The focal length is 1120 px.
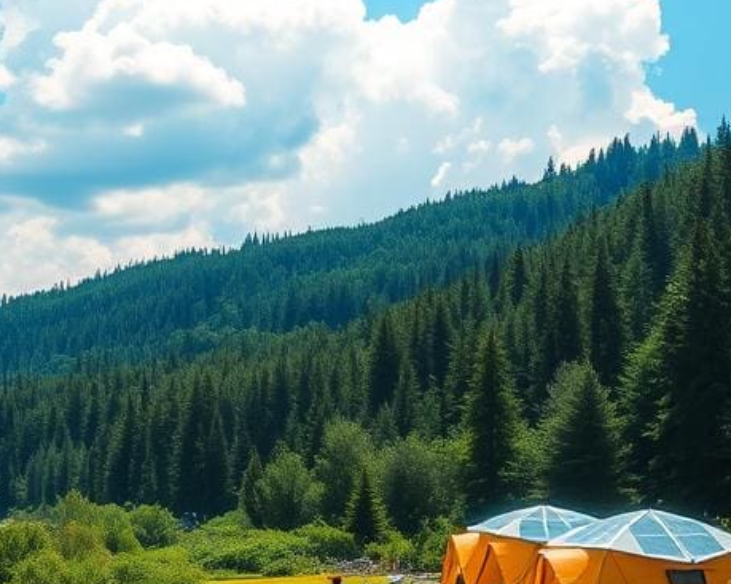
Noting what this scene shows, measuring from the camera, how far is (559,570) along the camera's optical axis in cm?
3262

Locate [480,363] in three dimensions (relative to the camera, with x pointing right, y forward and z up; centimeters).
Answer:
(682, 6990, -437)

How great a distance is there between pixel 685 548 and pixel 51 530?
4011cm

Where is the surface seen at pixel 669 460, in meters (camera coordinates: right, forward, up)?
(15.17, 59.38, -8.53)

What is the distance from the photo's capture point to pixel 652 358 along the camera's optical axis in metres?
62.4

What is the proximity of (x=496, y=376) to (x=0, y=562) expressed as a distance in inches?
1204

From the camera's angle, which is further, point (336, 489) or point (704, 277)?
point (336, 489)

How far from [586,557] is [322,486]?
48996 millimetres

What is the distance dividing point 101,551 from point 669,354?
103 feet

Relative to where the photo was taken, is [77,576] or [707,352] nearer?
[77,576]

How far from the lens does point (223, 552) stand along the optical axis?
70.8 m

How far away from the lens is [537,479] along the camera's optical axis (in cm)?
6436

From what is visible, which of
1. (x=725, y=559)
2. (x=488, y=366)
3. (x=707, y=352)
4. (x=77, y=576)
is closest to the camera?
(x=725, y=559)

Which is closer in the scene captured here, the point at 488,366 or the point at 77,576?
the point at 77,576

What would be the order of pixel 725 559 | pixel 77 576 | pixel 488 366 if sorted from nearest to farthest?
pixel 725 559, pixel 77 576, pixel 488 366

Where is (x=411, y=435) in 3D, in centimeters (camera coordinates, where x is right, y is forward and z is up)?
(305, 7928, -998)

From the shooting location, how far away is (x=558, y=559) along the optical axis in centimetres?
3306

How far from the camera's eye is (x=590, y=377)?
62691 mm

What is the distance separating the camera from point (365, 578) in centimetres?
5818

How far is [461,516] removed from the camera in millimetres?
67745

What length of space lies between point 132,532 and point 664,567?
177 feet

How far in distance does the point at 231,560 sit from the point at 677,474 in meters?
27.4

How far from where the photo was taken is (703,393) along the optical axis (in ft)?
190
